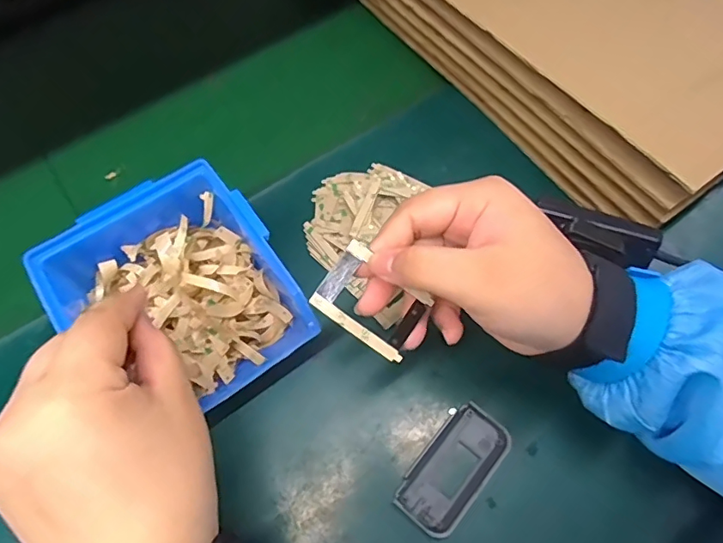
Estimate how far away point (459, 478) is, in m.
0.309
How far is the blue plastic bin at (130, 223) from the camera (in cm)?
32.2
